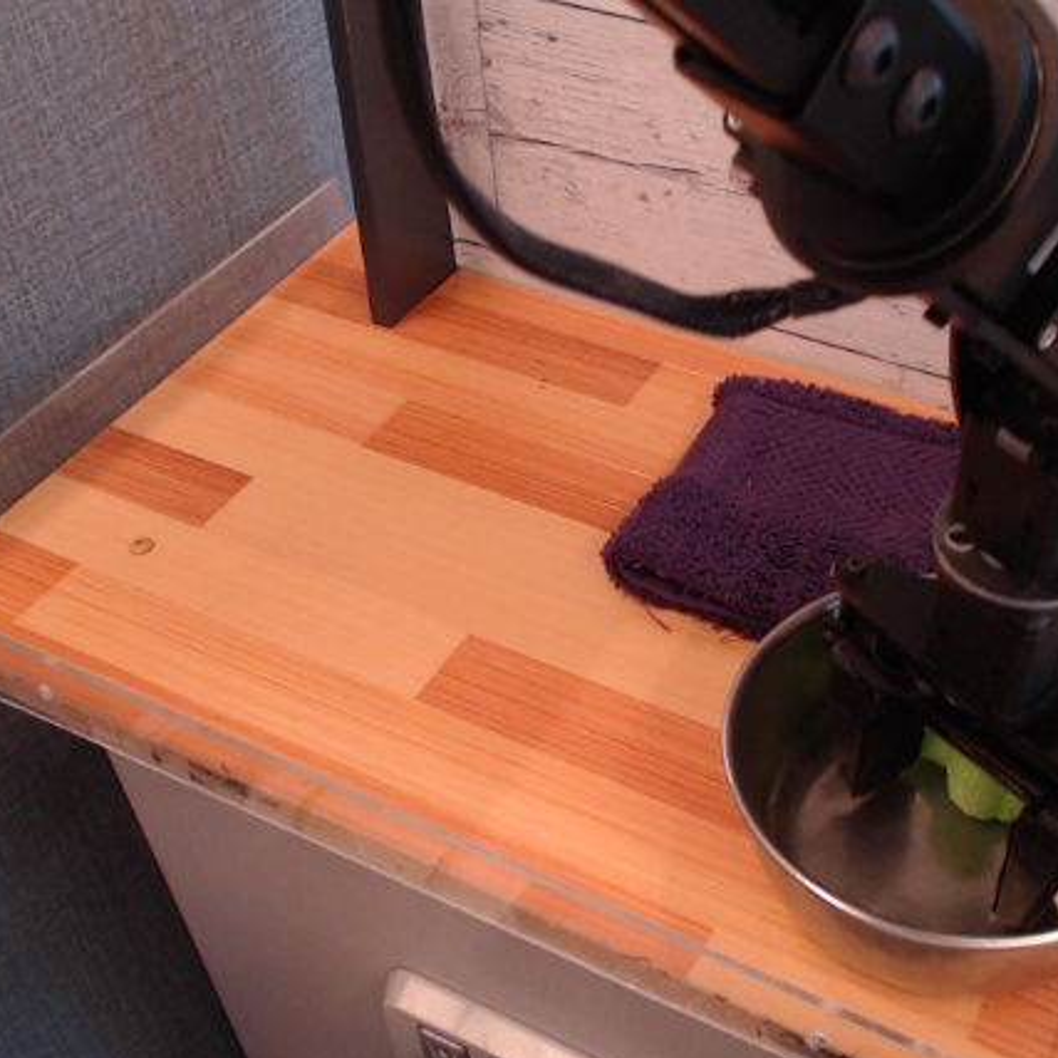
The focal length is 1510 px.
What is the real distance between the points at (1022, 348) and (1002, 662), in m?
0.110
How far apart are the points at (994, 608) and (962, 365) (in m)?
0.053
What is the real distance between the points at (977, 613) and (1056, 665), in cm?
2.6
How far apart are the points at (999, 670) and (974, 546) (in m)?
0.032
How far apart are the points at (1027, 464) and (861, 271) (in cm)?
9.7
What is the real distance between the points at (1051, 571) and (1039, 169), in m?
0.125
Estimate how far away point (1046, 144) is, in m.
0.208
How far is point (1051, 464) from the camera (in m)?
0.300
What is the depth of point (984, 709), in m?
0.355
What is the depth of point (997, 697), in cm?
34.9
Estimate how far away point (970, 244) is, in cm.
21.2
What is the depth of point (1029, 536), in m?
0.315
